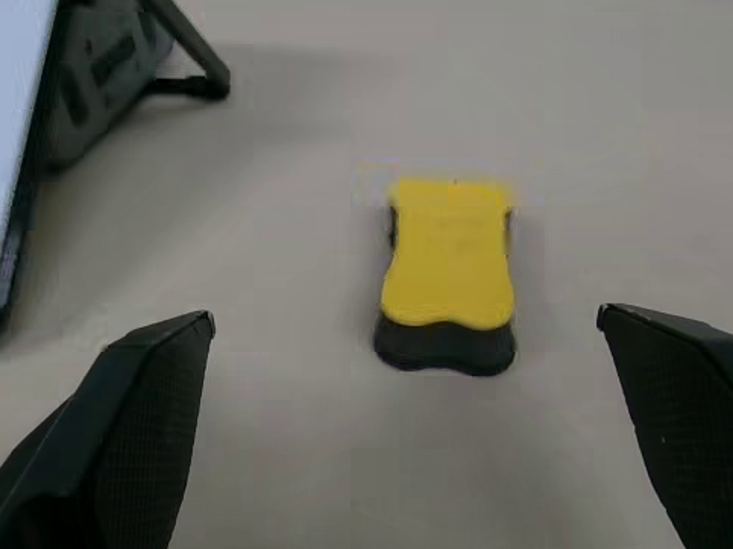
Between the spot at (x=395, y=426) and the spot at (x=64, y=46), what's closest to the camera? Format: JSON
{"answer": "spot at (x=395, y=426)"}
Compare the depth of the spot at (x=313, y=470) and the spot at (x=8, y=299); which is closer to the camera? Format: JSON
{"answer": "spot at (x=313, y=470)"}
which of the spot at (x=531, y=398) and the spot at (x=706, y=542) does the camera see from farther away
Format: JSON
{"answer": "spot at (x=531, y=398)"}
Find the distance between the spot at (x=390, y=454) and the camera. Give it in cm. Format: JSON
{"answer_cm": 14.1}
Distance, the spot at (x=8, y=299) to the spot at (x=395, y=426)? Give it in cm. Format: JSON
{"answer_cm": 11.4}
